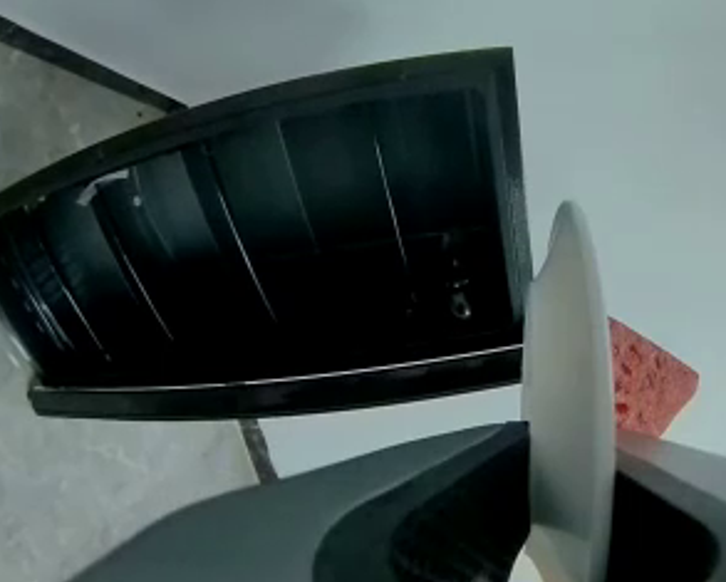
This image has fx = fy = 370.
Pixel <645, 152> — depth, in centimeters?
That's 83.6 centimeters.

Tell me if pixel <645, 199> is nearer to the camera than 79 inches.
Yes

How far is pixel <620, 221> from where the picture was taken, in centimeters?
Its depth is about 90.5 centimeters.

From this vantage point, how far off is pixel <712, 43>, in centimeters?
66.4 centimeters from the camera.

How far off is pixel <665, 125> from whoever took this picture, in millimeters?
Around 795 millimeters.

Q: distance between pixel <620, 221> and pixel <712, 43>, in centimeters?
Just about 72.7 centimeters.

